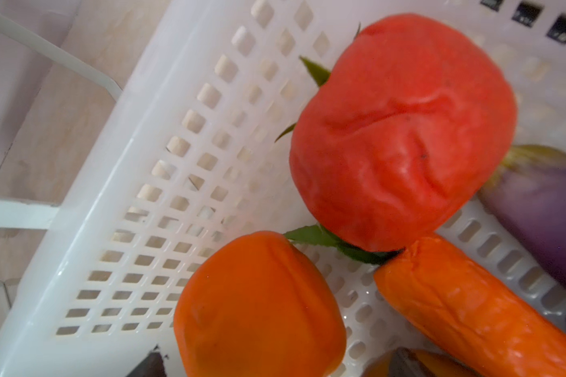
### Answer true or false: the orange tomato seen at <259, 326> is to the left of the carrot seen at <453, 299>. Answer in JSON.
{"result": "true"}

### Suppose the image is rotated so its right edge becomes the top edge. Would the orange tomato seen at <259, 326> be above or below the carrot? Answer in JSON.
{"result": "below"}

